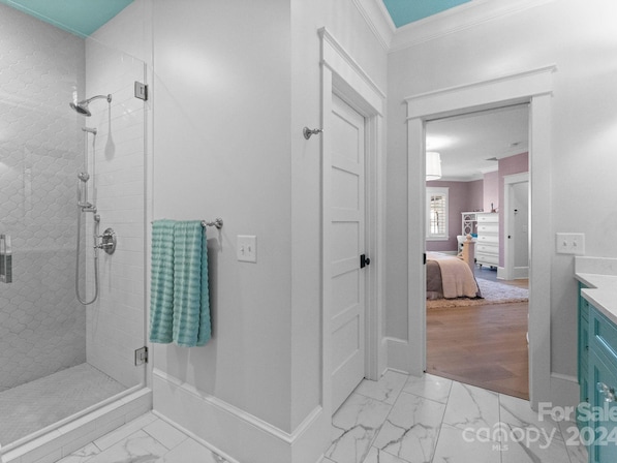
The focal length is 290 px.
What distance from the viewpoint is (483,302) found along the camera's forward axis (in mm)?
4380

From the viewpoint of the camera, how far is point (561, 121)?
1.83 metres

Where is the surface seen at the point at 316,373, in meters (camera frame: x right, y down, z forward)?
(0.05, 0.74, 1.53)

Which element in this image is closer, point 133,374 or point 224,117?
point 224,117

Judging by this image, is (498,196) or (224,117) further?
(498,196)

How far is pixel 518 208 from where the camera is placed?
20.1 feet

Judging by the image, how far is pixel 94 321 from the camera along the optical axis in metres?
2.18

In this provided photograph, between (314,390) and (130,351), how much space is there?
132cm

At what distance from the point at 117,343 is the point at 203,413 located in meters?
0.92

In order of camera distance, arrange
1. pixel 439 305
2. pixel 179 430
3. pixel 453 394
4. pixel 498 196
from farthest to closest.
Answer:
pixel 498 196, pixel 439 305, pixel 453 394, pixel 179 430

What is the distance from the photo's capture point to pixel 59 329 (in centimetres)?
213

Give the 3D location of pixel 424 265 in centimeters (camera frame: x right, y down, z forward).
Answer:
(93, 27, 233)

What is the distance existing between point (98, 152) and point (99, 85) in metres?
0.47

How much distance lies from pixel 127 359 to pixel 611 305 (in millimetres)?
2642

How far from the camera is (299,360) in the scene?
1.38 metres

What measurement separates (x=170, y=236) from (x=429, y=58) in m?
2.26

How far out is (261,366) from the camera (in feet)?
4.66

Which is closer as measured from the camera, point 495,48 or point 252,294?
point 252,294

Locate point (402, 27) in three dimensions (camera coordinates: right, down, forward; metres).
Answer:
(0.74, -1.60, 2.29)

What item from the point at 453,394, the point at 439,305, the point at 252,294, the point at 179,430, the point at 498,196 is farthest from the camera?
the point at 498,196

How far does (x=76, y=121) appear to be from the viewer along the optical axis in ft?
6.79

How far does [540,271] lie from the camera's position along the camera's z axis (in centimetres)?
187

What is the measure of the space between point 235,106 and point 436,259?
4.28m
